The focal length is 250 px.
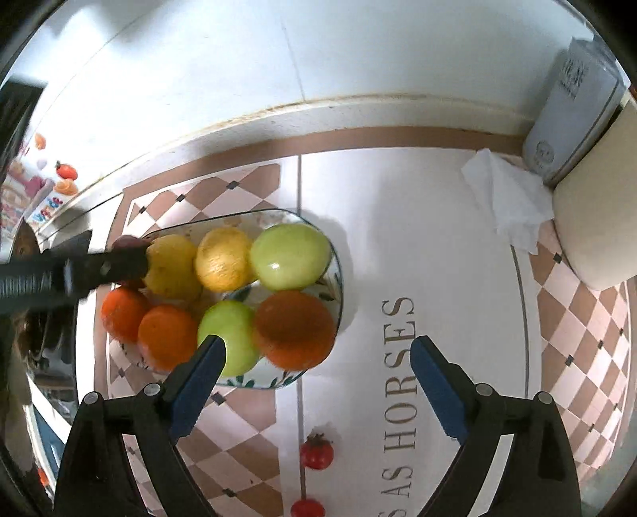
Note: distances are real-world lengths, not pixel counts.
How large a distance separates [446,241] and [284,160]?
19.9cm

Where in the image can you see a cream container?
(593, 230)

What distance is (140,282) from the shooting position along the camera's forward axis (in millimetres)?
204

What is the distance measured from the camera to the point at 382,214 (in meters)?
0.23

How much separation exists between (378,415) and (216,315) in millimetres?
154

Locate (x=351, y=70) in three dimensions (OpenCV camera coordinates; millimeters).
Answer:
(36, -209, 193)

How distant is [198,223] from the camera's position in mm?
229

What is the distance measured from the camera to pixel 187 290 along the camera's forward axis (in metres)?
0.20

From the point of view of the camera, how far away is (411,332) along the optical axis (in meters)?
0.19

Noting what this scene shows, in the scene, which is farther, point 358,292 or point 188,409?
point 358,292

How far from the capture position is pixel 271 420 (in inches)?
7.46

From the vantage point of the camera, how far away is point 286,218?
213 millimetres

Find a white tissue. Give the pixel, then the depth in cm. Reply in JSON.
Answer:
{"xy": [506, 199], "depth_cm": 19.9}

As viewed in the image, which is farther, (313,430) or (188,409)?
(313,430)

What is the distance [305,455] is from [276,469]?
5.0 cm

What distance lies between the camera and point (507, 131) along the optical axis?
8.82 inches

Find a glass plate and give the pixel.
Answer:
(335, 271)

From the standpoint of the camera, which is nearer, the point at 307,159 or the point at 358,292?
the point at 358,292

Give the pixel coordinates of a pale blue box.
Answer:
(569,107)

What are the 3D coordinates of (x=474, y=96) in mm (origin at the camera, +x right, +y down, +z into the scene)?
(193, -213, 197)

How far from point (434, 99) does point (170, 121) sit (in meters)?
0.33
